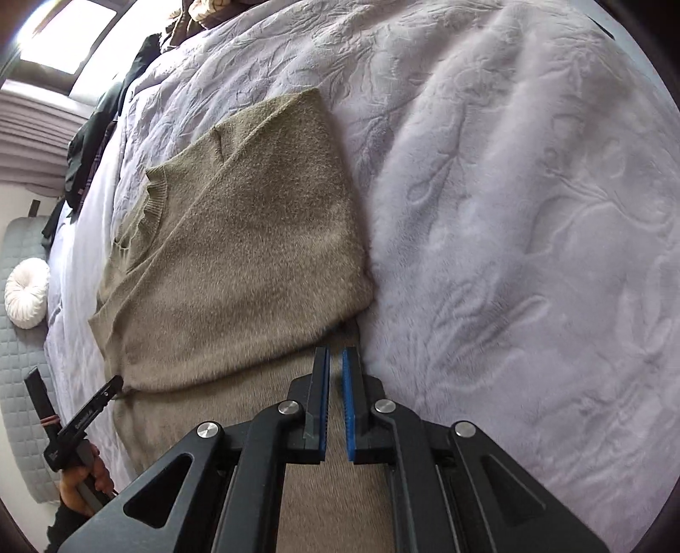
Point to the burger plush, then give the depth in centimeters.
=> not in view
Which object has the greater depth, the spot at pixel (403,433) or the spot at pixel (442,338)?
=> the spot at pixel (442,338)
Where in the image can you see the sweater?
=> (254,238)
